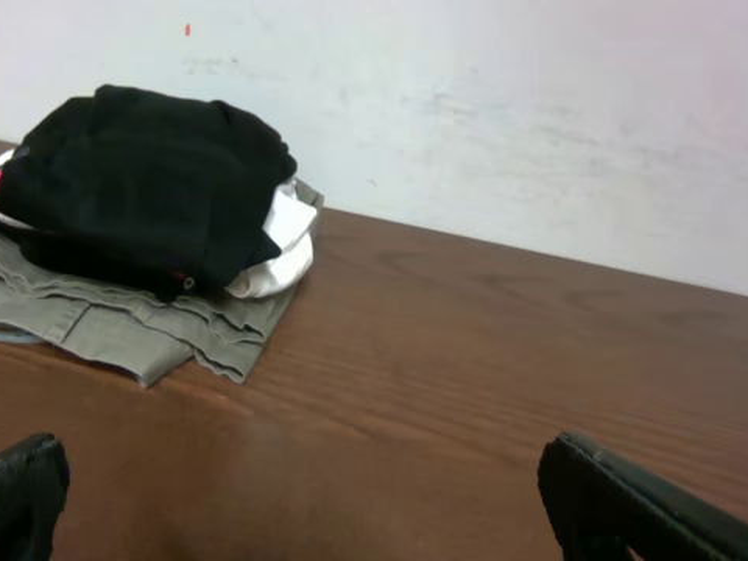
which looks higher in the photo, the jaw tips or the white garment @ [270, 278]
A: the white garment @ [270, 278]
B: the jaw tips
A
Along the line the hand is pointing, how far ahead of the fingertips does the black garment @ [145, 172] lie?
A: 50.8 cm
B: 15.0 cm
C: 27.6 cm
C
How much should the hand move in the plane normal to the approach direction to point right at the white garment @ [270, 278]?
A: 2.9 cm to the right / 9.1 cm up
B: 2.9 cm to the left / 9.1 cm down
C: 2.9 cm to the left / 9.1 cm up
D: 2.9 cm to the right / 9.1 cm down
B
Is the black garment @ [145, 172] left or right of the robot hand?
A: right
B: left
B
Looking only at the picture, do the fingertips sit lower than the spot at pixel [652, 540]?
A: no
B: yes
A
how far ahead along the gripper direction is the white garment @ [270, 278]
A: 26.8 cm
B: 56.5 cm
A
